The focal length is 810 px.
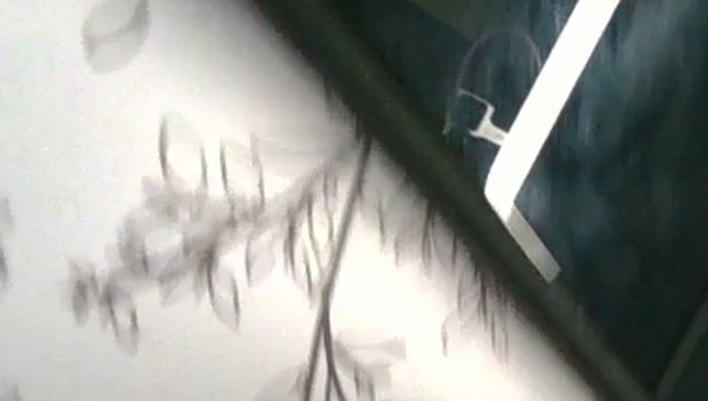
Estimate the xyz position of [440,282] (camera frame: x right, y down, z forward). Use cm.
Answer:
(0.9, 0.8, 8.3)

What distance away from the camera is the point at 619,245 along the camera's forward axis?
0.286 feet

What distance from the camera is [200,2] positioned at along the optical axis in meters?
0.070

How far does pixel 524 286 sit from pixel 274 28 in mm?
37

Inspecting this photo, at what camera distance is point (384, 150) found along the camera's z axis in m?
0.078

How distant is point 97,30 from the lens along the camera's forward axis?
2.70 inches

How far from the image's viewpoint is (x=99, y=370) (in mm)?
74

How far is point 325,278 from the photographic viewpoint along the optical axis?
0.079 metres

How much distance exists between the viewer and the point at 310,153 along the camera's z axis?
0.248ft

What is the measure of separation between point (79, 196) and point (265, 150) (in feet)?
0.050

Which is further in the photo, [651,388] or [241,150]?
[651,388]

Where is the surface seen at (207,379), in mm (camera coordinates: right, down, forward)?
(-13, 16, 78)

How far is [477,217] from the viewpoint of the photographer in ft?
0.269

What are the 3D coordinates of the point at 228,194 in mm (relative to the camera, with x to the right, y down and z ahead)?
(-10, 0, 74)

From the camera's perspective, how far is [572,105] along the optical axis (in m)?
0.082

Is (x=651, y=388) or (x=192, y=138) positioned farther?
(x=651, y=388)

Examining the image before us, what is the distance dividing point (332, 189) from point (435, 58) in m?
0.015
